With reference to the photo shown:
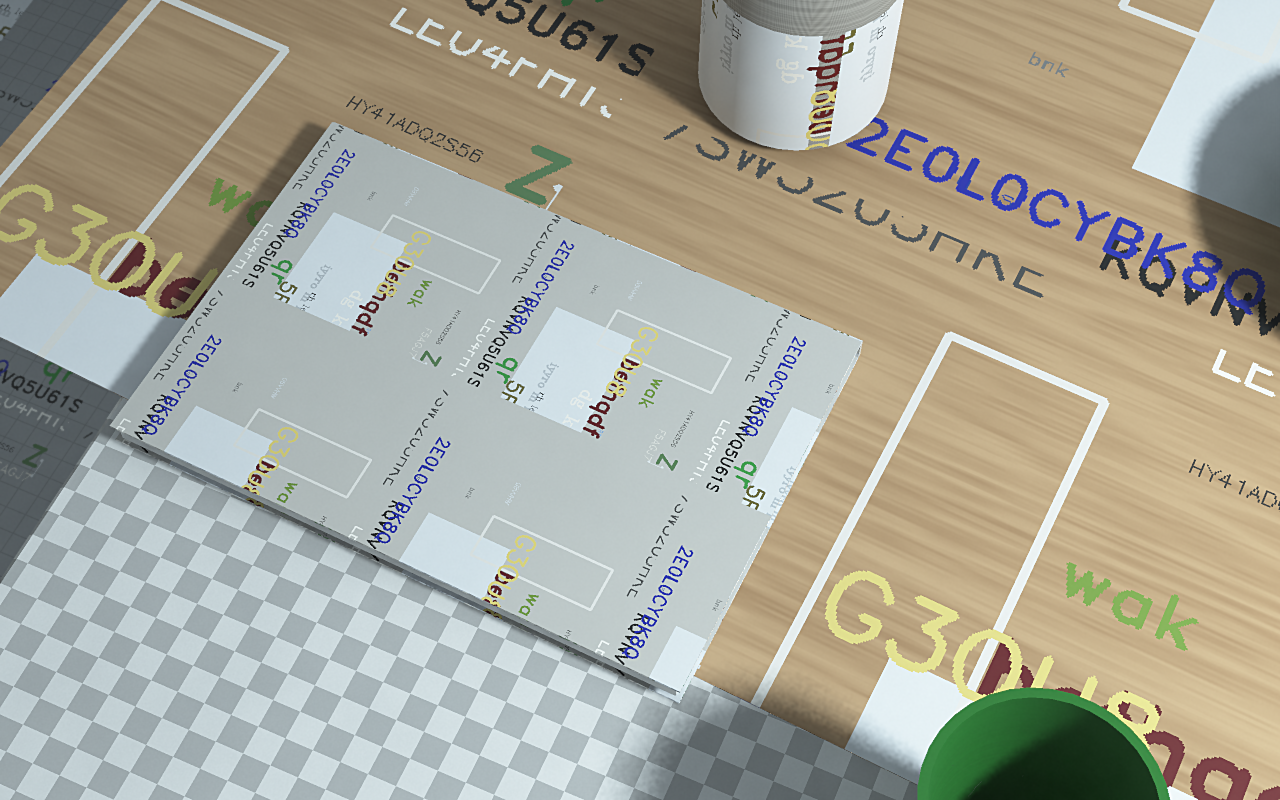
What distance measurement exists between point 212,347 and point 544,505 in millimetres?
133

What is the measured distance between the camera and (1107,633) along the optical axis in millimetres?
646

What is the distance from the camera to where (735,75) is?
0.72 meters

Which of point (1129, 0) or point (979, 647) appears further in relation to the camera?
point (1129, 0)

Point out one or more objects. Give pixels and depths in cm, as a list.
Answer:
- book (497, 404): 67.6 cm

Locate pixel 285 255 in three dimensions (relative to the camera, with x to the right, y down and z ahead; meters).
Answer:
(-0.128, -0.052, 0.707)

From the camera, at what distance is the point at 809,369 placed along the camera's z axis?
2.247 ft

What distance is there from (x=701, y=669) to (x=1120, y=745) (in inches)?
5.78

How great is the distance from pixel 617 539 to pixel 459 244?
132mm

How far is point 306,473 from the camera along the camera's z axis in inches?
26.06

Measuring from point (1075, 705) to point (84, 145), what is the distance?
42.7 cm

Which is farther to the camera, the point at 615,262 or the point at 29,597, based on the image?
the point at 615,262

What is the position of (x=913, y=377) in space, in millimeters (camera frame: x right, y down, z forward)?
(97, -8, 696)

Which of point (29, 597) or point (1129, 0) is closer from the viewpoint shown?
point (29, 597)

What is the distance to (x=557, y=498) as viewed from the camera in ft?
2.16

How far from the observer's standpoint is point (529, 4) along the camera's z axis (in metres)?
0.78

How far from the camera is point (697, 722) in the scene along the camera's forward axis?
0.63m

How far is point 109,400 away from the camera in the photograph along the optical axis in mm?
1507
